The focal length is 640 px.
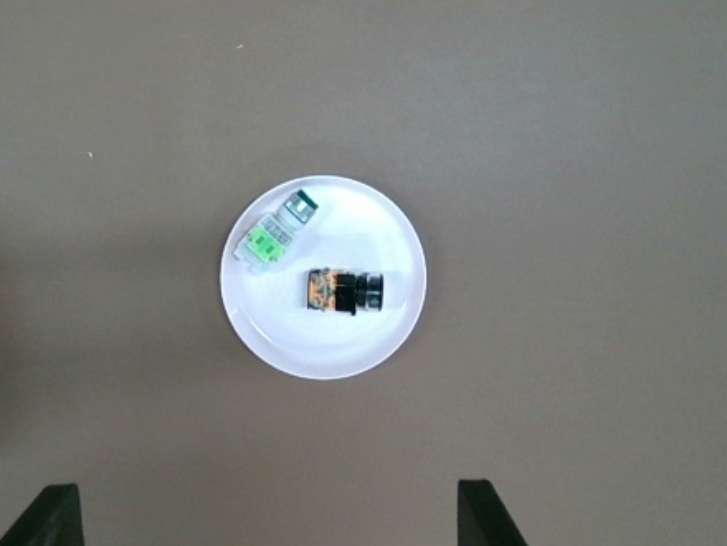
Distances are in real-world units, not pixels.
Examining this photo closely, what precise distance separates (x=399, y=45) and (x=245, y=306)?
10.72 inches

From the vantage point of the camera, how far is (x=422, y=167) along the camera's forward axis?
22.93 inches

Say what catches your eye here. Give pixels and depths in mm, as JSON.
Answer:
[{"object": "orange switch", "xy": [347, 290], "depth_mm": 569}, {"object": "small pale pink plate", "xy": [324, 344], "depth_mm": 598}]

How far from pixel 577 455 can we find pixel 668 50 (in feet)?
1.240

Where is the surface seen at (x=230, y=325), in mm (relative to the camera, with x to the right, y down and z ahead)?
(-126, 49, 595)

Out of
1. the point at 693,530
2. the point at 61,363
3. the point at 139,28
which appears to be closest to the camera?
the point at 139,28

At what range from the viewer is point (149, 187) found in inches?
22.58

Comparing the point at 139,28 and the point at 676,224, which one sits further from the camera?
the point at 676,224

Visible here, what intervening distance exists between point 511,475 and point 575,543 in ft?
0.311

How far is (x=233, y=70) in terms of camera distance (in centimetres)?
56.2

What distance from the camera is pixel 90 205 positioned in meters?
0.573

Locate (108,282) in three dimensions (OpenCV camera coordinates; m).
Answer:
(-0.240, 0.009, 0.584)

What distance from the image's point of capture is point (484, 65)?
572 mm

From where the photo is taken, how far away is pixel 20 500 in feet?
2.002

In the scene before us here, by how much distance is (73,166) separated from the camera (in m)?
0.567

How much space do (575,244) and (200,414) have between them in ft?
1.262

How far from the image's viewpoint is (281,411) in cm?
60.9

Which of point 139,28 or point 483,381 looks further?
point 483,381
